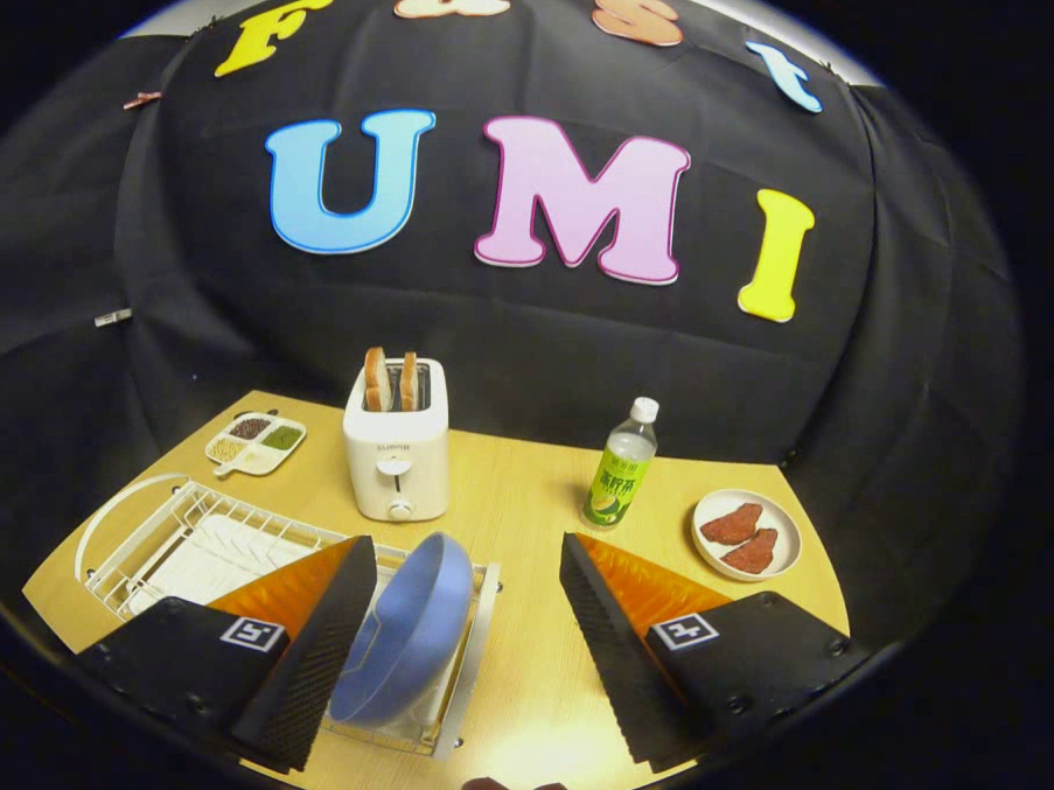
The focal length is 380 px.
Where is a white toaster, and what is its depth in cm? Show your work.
Position in the image: (396, 439)
Edges: (346, 440), (446, 439)
Size in pixels = √((446 − 346)² + (440 − 439)²) = 100 px
Physical size ≈ 11.2 cm
Depth = focal length × physical size / size in pixels = 380 × 11.2 / 100 = 42.6 cm
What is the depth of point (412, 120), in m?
0.468
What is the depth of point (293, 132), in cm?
47.3
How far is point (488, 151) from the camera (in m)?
0.492
